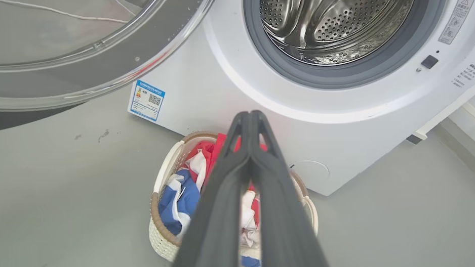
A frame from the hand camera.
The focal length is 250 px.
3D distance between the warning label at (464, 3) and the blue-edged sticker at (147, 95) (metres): 0.651
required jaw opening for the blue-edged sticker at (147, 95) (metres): 0.071
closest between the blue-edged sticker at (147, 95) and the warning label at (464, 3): warning label
